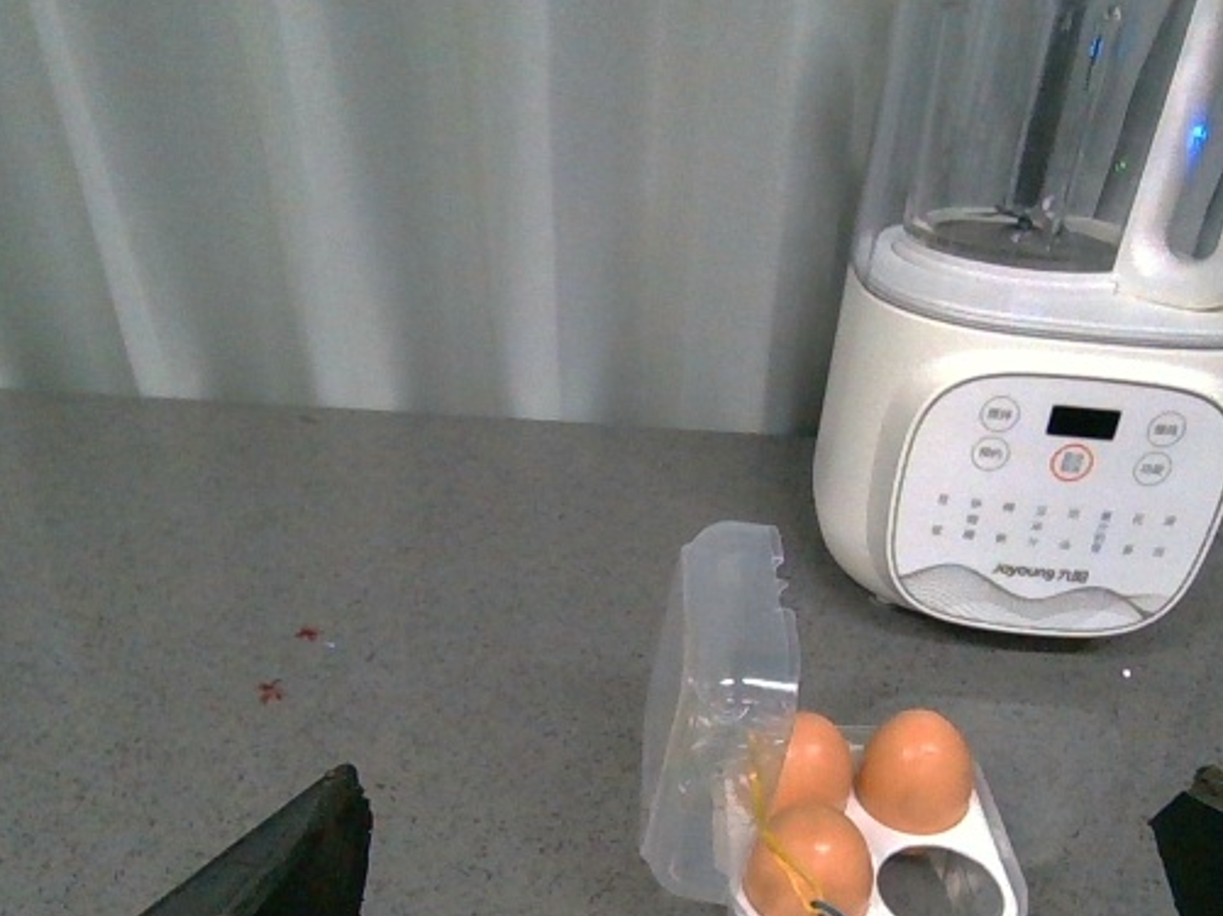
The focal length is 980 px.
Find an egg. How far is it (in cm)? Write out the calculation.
Location: (914, 777)
Endpoints: (865, 755), (973, 788)
Size in the image = sqrt((973 - 865)^2 + (788 - 755)^2) = 113 px
True size ≈ 3.9 cm
Depth = focal length * true size / size in the image = 980 * 3.9 / 113 = 33.8 cm
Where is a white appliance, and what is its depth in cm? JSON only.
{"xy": [1087, 167], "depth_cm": 50.7}
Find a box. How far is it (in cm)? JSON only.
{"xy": [948, 912], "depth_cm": 32.5}
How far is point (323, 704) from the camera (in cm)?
44.2
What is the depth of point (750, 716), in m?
0.278
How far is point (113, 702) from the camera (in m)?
0.434
